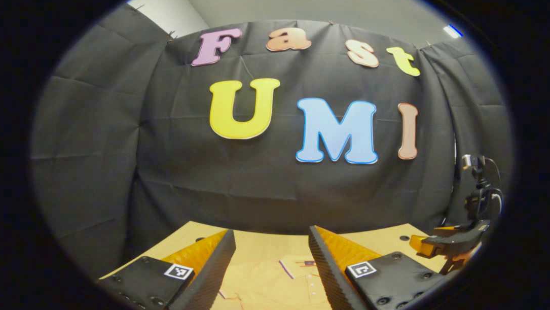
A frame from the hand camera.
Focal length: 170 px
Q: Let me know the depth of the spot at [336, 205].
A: 72.5 centimetres.
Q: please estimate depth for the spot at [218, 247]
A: 10.7 centimetres.
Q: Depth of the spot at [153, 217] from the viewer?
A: 80.6 centimetres.
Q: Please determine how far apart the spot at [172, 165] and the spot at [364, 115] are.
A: 111.5 centimetres.
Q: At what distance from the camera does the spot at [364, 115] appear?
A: 73.2 centimetres.
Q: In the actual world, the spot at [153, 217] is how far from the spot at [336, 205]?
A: 116.1 centimetres.
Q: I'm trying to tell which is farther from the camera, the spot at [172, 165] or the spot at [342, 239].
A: The spot at [172, 165].
